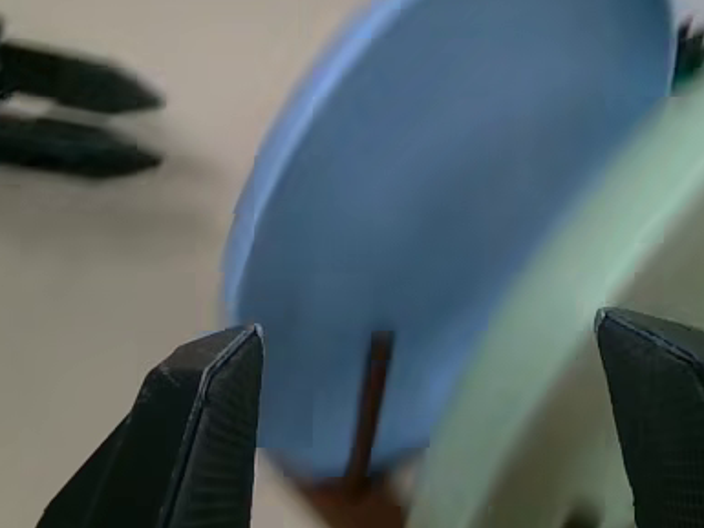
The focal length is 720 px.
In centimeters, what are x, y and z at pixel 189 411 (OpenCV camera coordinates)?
(-1.6, 1.5, 7.2)

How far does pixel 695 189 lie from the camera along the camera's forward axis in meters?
0.11

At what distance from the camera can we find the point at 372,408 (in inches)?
8.59

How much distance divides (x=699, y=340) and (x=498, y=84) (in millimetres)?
129

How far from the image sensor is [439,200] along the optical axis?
208 mm

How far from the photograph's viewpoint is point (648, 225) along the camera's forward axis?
0.11 m

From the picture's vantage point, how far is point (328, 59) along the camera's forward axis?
152 mm

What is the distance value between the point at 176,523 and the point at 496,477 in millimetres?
68

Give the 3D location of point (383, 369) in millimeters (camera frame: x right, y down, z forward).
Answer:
(9, 31, 209)

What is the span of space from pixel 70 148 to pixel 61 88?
6.2 cm

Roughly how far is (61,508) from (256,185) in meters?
0.10

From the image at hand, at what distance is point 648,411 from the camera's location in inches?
3.37

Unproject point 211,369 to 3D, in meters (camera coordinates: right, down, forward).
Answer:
(-0.015, 0.012, 0.078)

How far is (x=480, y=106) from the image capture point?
0.650 ft

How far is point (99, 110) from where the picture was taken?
0.39 metres

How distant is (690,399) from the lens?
7.4cm

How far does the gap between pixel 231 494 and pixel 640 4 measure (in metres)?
0.20
